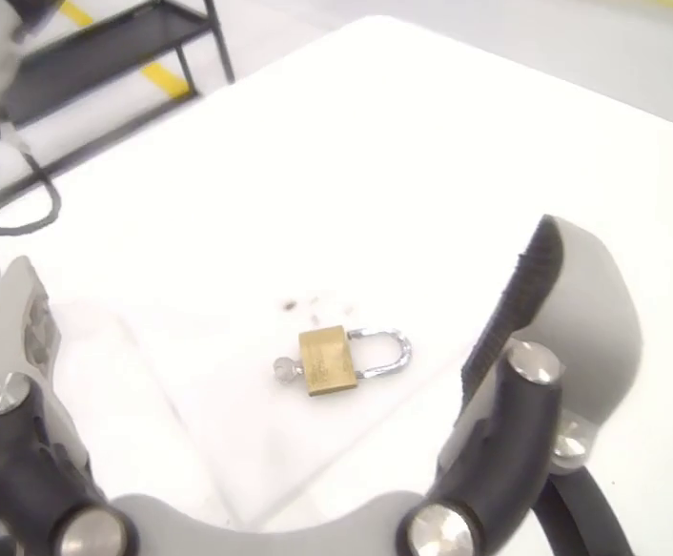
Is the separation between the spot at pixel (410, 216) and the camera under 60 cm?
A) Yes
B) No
A
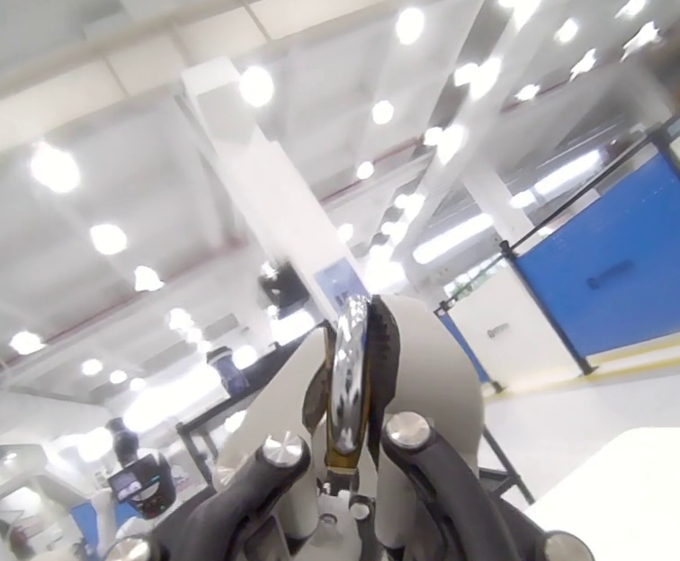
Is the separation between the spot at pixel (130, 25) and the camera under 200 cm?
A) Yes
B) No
B
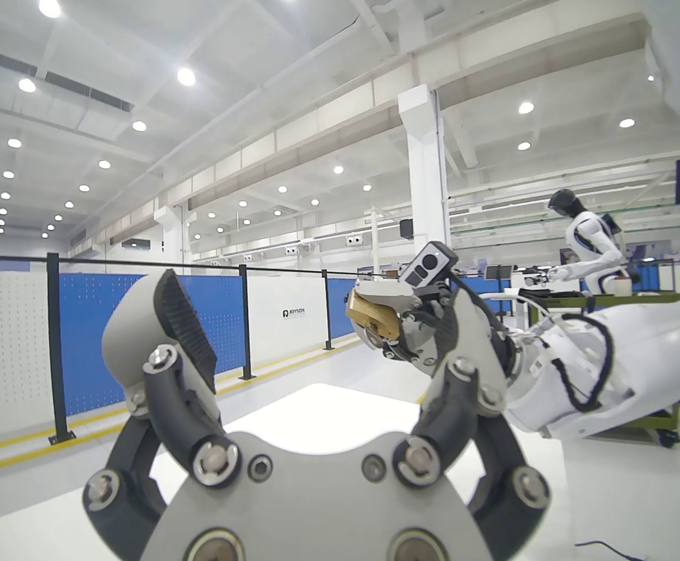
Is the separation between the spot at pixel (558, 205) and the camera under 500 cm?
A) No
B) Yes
B
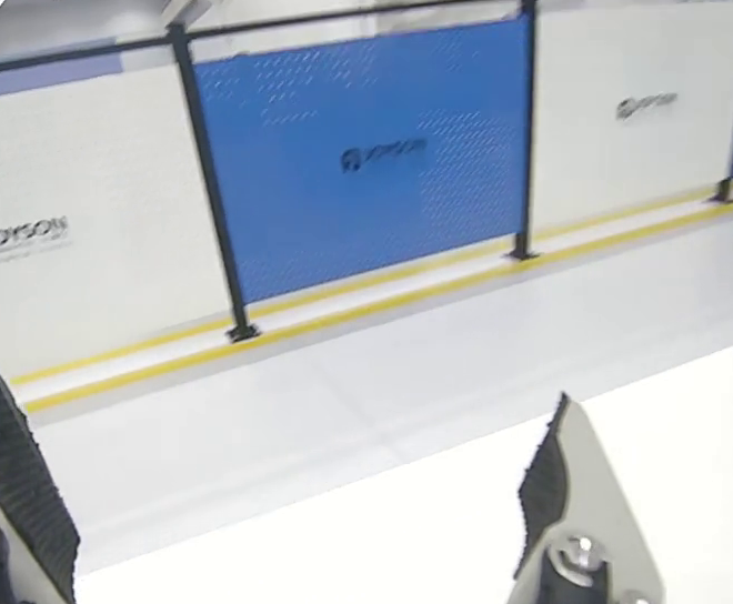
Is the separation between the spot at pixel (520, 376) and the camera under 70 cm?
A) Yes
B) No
B
